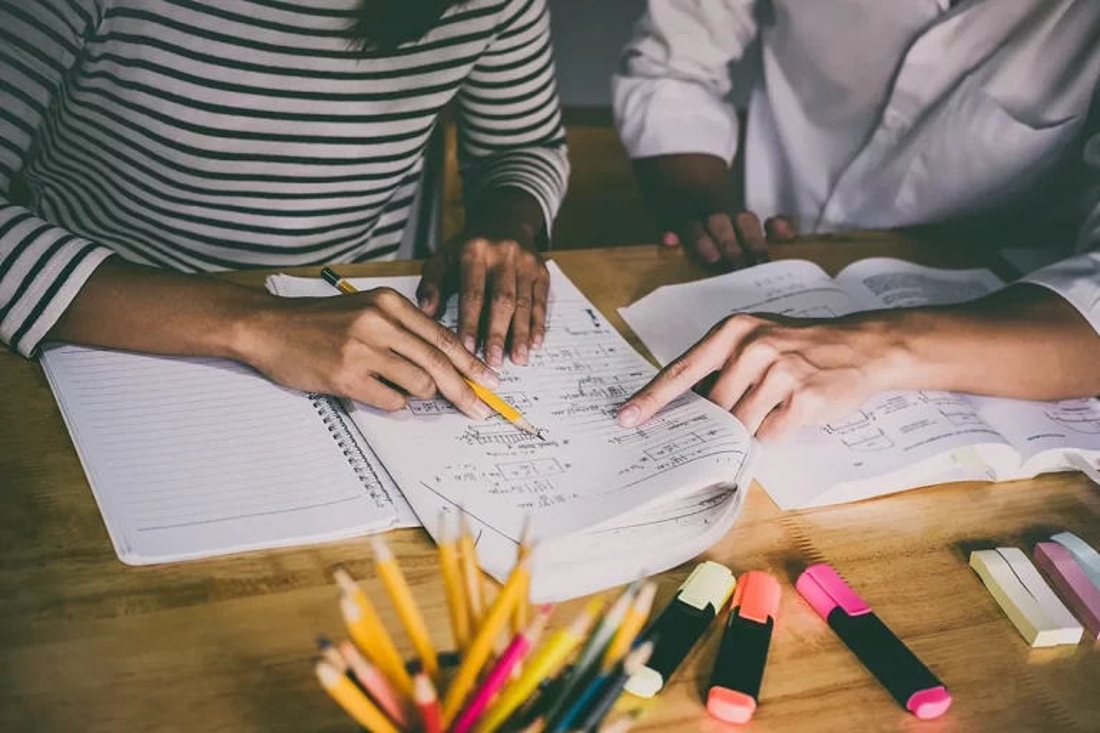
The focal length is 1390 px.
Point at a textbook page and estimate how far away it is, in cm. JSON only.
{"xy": [570, 431], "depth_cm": 76.2}
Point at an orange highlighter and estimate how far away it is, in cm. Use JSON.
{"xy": [744, 649], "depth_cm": 64.9}
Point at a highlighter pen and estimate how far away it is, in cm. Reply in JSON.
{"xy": [874, 643], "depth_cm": 66.8}
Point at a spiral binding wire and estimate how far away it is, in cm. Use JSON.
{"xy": [350, 447], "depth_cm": 73.8}
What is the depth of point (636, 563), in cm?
68.6
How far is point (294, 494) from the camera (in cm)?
70.0
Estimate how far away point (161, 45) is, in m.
0.904
